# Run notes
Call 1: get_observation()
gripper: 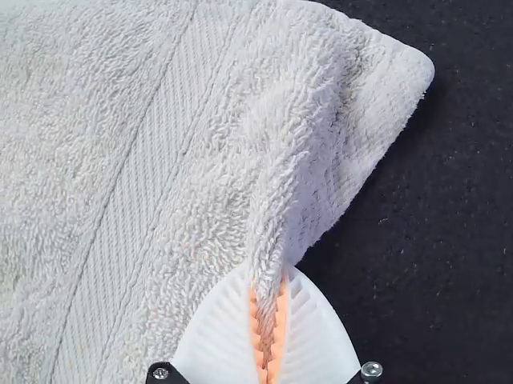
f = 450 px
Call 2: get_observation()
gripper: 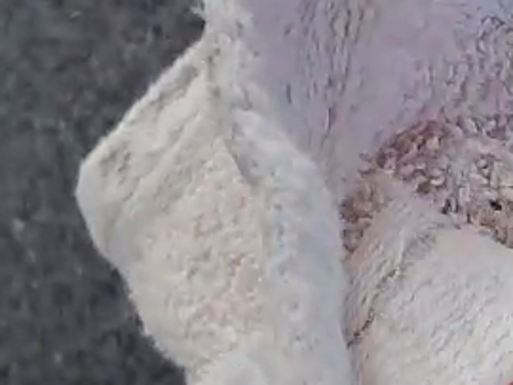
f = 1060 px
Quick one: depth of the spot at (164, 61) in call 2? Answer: The depth of the spot at (164, 61) in call 2 is 22.0 centimetres.
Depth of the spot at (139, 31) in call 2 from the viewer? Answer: The spot at (139, 31) in call 2 sits 22.6 centimetres from the camera.
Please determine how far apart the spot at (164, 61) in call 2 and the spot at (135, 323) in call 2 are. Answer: Between the spot at (164, 61) in call 2 and the spot at (135, 323) in call 2, the distance is 5.6 centimetres.
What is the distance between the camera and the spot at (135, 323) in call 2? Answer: From the lens, the spot at (135, 323) in call 2 is about 20.7 centimetres away.
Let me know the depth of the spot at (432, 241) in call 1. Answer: The spot at (432, 241) in call 1 lies at roughly 12.1 centimetres from the camera.
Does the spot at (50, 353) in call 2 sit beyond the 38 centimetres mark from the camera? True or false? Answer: false
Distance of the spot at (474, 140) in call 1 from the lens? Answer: The z-distance from the camera to the spot at (474, 140) in call 1 is 12.7 centimetres.
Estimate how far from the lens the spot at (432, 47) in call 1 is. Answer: The camera sees the spot at (432, 47) in call 1 at a depth of 13.6 centimetres.
